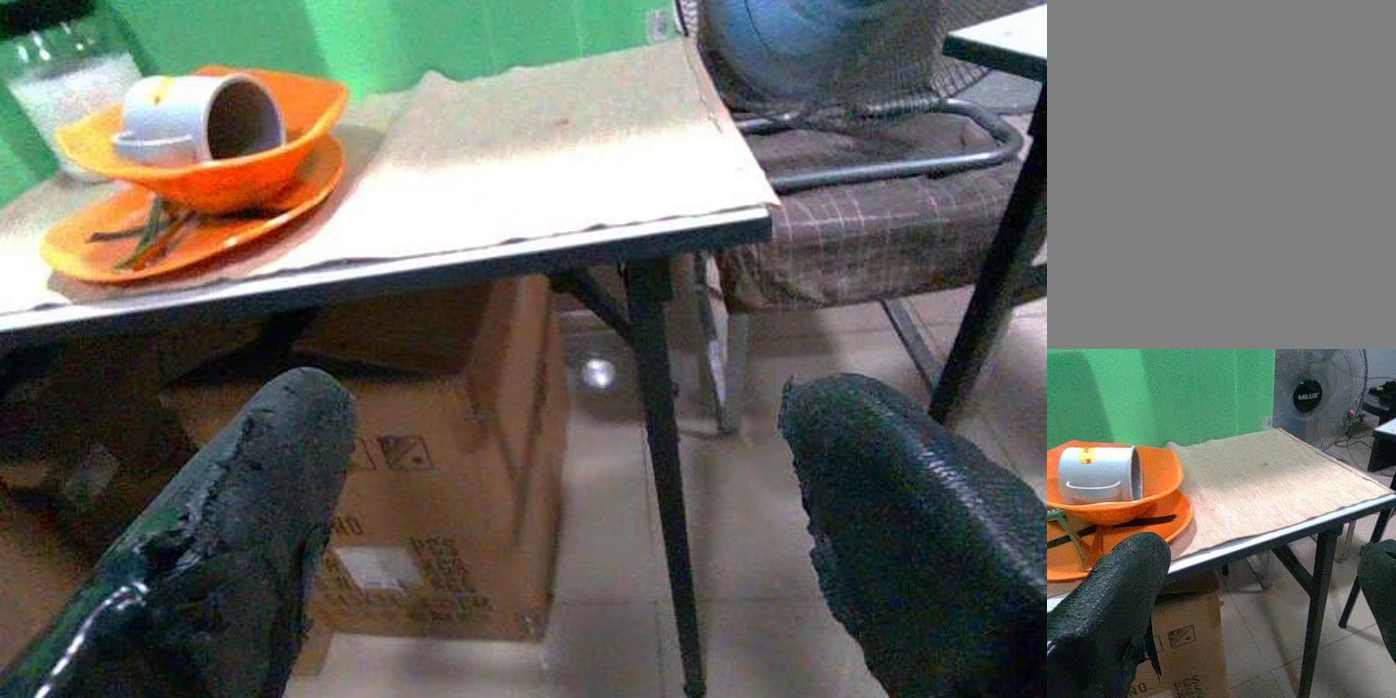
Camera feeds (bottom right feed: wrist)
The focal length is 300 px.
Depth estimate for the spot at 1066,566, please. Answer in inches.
Approximately 13.1 inches.

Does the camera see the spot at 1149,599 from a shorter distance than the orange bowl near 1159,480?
yes

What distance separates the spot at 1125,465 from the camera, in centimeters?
Around 33.6 centimeters.

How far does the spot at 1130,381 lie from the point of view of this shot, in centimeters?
It's roughly 52.0 centimeters from the lens.

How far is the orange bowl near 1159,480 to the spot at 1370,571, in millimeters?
Estimated: 351 millimeters.

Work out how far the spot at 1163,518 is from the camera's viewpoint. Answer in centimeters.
About 38.1 centimeters.

